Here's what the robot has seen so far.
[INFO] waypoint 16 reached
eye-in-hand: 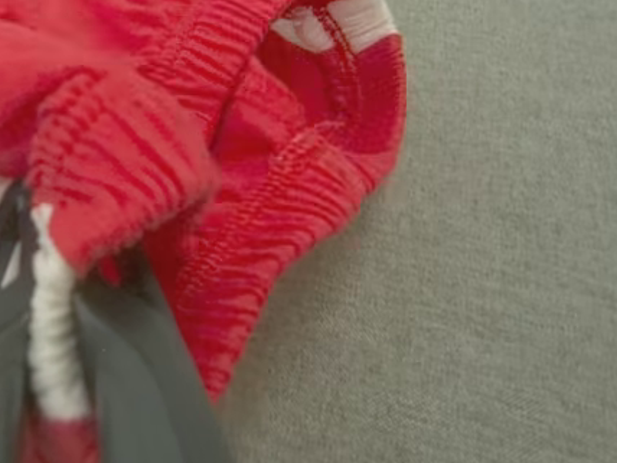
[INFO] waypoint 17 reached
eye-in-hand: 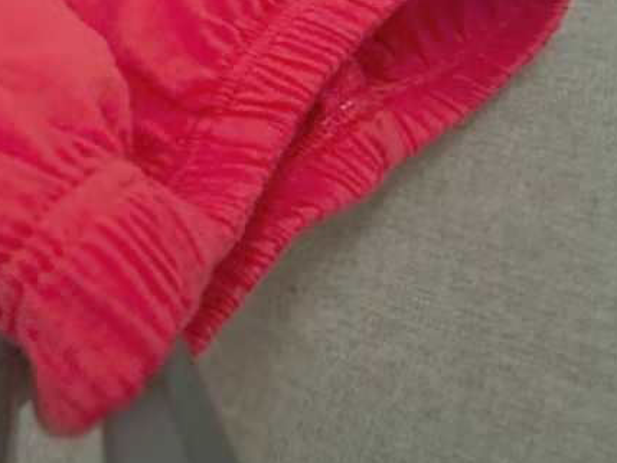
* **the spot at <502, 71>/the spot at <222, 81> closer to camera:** spot at <222, 81>
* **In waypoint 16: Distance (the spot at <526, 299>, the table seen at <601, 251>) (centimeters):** 2.9
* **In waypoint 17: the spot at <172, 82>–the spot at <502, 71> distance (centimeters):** 8.8
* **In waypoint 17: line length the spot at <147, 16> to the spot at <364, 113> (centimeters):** 6.0
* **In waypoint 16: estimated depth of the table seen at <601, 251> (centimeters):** 22.3
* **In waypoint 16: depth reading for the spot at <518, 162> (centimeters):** 24.2
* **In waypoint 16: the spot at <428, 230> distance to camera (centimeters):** 21.8
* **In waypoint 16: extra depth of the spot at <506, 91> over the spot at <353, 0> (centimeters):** 7.0
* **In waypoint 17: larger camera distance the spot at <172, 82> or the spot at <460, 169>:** spot at <460, 169>
